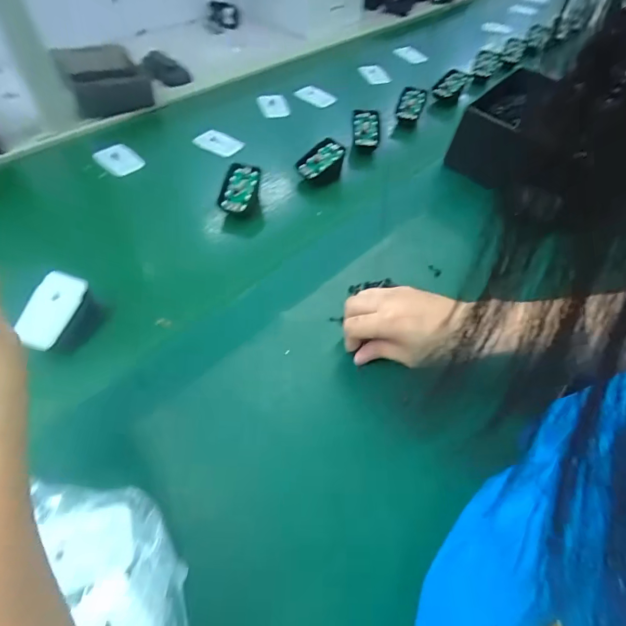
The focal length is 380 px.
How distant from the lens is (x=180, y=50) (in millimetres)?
821

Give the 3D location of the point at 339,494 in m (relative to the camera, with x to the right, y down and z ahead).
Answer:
(0.022, 0.151, 0.316)

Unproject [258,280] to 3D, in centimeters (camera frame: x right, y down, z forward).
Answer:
(-10.2, -6.0, 70.7)

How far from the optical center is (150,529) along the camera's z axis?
263mm

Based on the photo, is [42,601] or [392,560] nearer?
[42,601]

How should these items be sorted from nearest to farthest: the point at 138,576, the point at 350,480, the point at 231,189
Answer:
the point at 138,576
the point at 350,480
the point at 231,189

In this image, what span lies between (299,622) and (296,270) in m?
0.502

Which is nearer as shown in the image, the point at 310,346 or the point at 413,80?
the point at 310,346

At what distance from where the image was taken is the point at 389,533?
0.298m

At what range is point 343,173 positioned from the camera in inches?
21.06

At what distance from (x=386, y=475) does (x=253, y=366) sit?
0.497 feet

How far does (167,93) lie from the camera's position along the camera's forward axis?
642mm

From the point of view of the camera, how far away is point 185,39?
0.798 meters

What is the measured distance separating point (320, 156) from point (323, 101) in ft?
0.722

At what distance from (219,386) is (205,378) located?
0.054ft

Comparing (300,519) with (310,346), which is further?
(310,346)

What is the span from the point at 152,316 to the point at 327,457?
0.221 m

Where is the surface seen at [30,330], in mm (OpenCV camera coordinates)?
(-252, 16, 340)

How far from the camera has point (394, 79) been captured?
0.767m

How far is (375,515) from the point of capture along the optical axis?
30.6 centimetres

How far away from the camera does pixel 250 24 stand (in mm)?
853

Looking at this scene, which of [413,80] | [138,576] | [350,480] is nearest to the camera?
[138,576]
